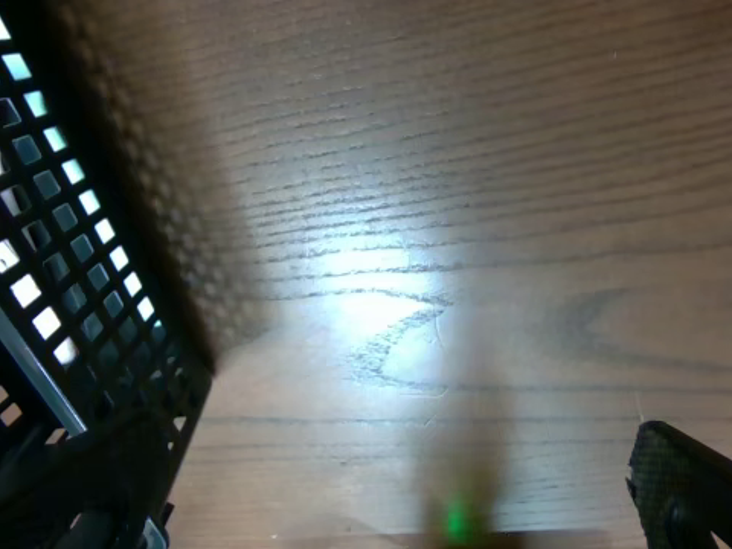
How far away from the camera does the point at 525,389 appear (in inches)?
9.37

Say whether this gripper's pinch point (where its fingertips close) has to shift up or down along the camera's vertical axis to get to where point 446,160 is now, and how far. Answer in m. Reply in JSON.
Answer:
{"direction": "up", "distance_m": 0.078}

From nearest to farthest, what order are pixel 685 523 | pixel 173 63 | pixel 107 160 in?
pixel 685 523
pixel 173 63
pixel 107 160

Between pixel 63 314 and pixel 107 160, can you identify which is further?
pixel 107 160

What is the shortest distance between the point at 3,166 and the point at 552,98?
18.0 centimetres

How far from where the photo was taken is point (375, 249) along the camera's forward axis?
21.2 cm

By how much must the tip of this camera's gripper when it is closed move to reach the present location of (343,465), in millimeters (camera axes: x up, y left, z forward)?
(-75, 18, 189)

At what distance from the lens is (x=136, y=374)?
0.201 meters

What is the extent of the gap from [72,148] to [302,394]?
5.95 inches

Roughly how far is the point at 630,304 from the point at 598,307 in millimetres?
13

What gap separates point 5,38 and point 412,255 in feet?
0.526

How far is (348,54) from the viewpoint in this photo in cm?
17.5

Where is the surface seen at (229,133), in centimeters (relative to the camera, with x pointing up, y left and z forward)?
(5.5, 5.3, 19.7)

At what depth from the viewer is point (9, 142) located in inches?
6.36

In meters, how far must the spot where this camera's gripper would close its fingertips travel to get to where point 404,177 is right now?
0.124

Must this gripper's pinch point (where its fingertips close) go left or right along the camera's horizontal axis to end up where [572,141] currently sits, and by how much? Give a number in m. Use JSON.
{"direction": "right", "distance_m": 0.071}

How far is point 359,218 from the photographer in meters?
0.206

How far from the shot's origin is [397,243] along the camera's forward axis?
0.209 m

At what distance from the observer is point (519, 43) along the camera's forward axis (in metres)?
0.165

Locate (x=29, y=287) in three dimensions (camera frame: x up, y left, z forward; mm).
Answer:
(-4, 103, 158)

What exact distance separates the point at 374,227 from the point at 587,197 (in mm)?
86

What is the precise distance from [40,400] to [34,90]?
165mm

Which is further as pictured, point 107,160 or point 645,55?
point 107,160

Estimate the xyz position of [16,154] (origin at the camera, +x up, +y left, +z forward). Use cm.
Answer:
(3.8, 11.1, 16.3)

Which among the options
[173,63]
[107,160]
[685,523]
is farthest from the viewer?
[107,160]

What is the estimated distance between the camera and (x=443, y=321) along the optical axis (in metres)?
0.225

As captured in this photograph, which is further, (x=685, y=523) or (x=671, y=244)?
(x=671, y=244)
